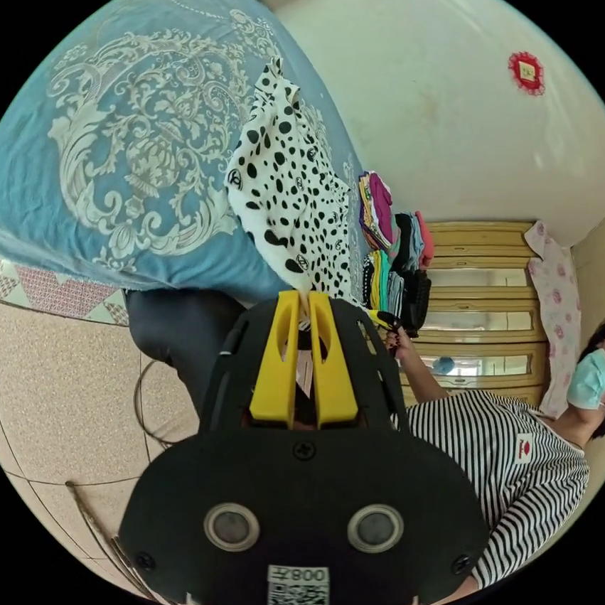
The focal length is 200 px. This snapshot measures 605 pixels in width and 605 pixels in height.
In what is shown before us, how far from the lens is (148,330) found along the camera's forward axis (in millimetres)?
342

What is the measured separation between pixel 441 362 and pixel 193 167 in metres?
2.52

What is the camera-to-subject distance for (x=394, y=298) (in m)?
1.68

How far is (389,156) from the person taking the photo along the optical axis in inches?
51.39

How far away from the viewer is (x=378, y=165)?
1439mm

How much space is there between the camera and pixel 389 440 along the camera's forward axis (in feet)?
0.16

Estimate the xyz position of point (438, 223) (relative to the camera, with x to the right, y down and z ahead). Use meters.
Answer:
(1.686, -0.972, 2.028)

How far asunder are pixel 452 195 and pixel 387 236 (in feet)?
3.64

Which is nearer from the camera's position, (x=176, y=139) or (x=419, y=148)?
(x=176, y=139)

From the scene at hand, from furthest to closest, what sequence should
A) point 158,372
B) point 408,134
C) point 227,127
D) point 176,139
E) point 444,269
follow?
point 444,269 → point 408,134 → point 158,372 → point 227,127 → point 176,139

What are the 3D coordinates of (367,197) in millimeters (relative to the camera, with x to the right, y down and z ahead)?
(469, -752, 1273)

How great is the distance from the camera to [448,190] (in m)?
1.51

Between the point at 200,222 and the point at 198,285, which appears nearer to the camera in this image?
the point at 200,222

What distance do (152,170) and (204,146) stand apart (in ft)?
0.41

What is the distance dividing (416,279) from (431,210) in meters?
1.03

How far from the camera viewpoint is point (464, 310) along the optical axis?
1.78 meters

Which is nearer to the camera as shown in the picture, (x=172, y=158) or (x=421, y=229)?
(x=172, y=158)

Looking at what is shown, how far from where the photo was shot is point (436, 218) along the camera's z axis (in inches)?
80.47

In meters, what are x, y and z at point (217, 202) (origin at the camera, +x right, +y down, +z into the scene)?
(-0.152, -0.177, 0.312)

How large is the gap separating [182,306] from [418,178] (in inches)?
82.34

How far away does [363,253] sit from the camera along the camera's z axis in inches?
53.08

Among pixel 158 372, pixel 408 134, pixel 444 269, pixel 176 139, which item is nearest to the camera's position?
pixel 176 139

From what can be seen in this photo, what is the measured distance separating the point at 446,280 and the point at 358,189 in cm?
151.2
